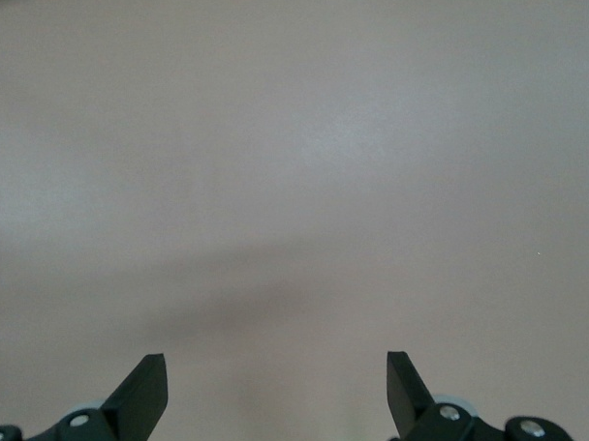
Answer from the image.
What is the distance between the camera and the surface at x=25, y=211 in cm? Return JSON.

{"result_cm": 67.1}

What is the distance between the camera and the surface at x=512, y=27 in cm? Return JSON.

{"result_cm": 61.0}

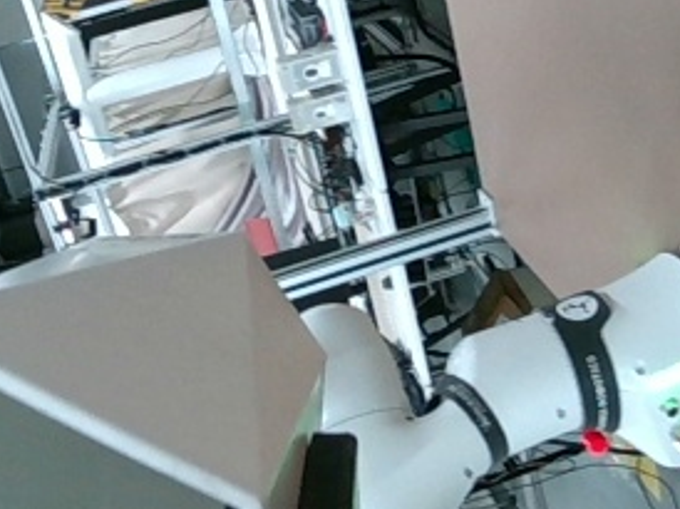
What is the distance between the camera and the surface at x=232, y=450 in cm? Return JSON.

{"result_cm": 13.4}

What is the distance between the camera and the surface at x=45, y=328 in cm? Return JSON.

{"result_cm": 14.8}

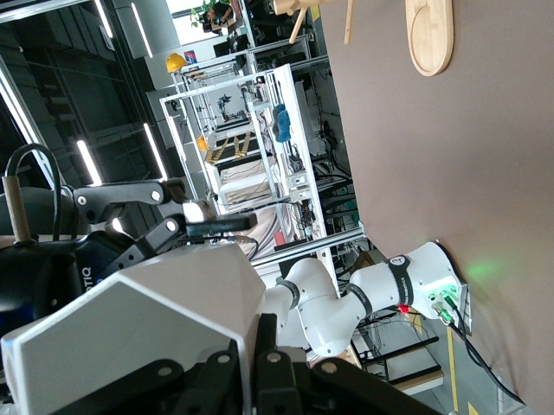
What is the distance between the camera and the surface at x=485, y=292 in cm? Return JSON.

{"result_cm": 74.3}

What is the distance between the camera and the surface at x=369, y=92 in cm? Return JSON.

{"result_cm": 107.2}

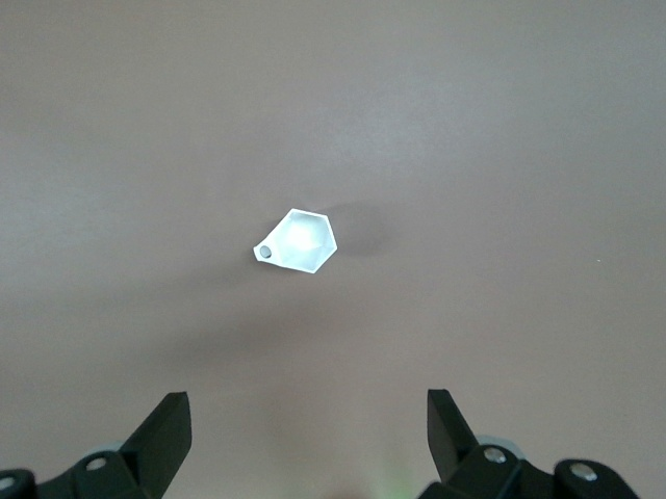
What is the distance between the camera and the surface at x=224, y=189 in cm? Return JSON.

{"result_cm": 61.3}

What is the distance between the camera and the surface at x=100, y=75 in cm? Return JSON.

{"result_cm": 58.2}

